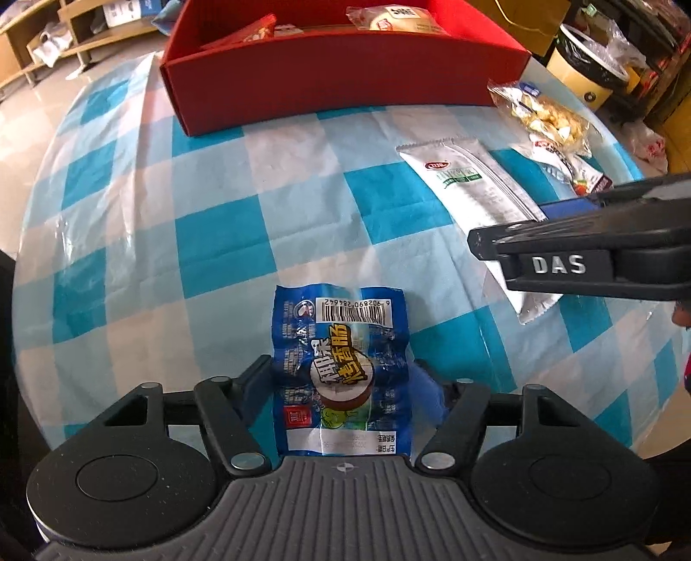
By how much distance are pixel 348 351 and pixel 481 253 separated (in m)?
0.085

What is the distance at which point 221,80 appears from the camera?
165 mm

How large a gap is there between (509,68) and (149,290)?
31.7 centimetres

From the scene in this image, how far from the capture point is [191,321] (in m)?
0.162

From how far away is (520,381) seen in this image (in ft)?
0.555

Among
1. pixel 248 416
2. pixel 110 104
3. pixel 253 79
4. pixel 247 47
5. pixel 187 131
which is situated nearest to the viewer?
pixel 248 416

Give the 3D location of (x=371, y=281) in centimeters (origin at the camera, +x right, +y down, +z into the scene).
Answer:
(1.5, -0.6, 17.8)

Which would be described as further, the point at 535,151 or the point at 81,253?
the point at 535,151

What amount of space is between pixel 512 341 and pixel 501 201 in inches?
3.37

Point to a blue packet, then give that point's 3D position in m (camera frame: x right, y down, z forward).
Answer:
(341, 371), at (-0.002, 0.036, 0.142)

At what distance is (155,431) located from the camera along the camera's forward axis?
0.214ft

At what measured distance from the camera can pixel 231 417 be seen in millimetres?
79

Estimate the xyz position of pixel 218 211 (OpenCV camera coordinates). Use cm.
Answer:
(-7.7, -4.9, 18.3)

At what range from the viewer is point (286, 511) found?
0.047 metres

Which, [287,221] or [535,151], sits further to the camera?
[535,151]

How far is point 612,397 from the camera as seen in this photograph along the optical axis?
17.1cm

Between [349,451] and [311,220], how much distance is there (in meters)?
0.127

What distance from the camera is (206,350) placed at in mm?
159
